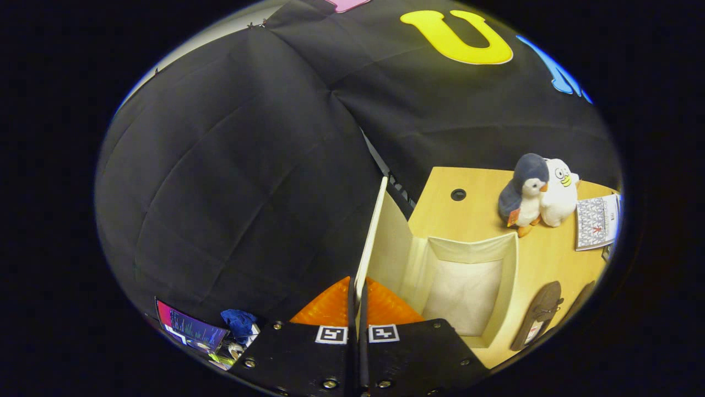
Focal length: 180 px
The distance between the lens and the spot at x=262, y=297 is 64 centimetres.
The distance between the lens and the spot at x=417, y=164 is 83 centimetres.
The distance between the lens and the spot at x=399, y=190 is 113 centimetres.
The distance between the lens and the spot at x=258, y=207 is 59 centimetres.
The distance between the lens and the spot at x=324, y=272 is 83 centimetres.
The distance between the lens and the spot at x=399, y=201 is 108 centimetres.
